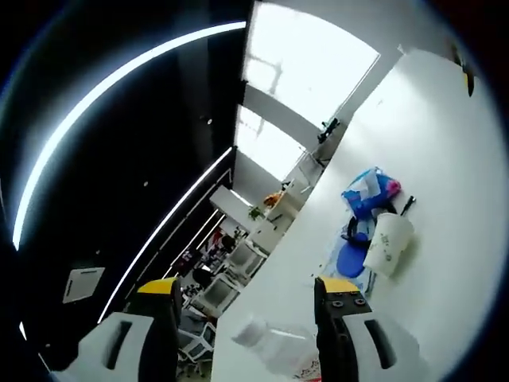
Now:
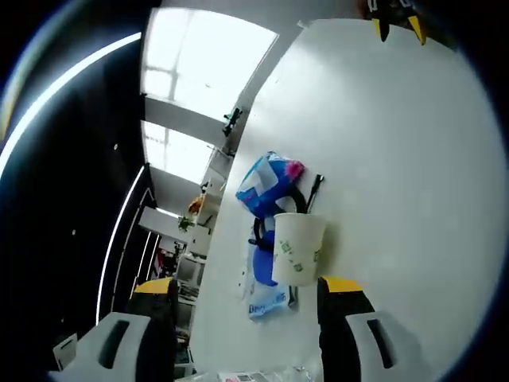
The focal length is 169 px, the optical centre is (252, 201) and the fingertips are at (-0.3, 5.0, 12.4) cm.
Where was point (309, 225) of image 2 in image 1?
[405, 227]
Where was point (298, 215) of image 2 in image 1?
[400, 217]
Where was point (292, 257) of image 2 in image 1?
[387, 248]
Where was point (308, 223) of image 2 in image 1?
[404, 225]
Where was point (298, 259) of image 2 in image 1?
[391, 251]
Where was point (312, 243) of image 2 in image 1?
[402, 242]
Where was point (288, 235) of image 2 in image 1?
[388, 231]
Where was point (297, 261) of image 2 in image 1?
[389, 252]
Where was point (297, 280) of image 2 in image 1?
[384, 268]
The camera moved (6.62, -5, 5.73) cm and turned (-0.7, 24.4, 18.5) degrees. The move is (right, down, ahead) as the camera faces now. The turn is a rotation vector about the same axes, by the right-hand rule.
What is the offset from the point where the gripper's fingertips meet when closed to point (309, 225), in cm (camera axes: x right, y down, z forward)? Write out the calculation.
Same point in image 1: (405, 227)
Lens distortion: too large to triangulate
Estimated depth: about 18.4 cm
Right of the camera: about 6.5 cm
Down from the camera: about 2.7 cm
Offset = (right, down, depth) - fingertips = (6.5, 2.7, 18.4) - (-0.3, 5.0, 12.4) = (6.8, -2.3, 6.0) cm
Between the fingers? no
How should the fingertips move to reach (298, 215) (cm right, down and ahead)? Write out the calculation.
Same point in image 1: (400, 217)
Lens distortion: too large to triangulate
Estimated depth: about 18.8 cm
Right of the camera = (x - centre x) * depth / focal length = (298 - 252) * 18.8 / 169 = 5.1 cm
Down from the camera = (y - centre y) * depth / focal length = (215 - 201) * 18.8 / 169 = 1.6 cm
Offset = (right, down, depth) - fingertips = (5.1, 1.6, 18.8) - (-0.3, 5.0, 12.4) = (5.4, -3.4, 6.4) cm
Between the fingers? no
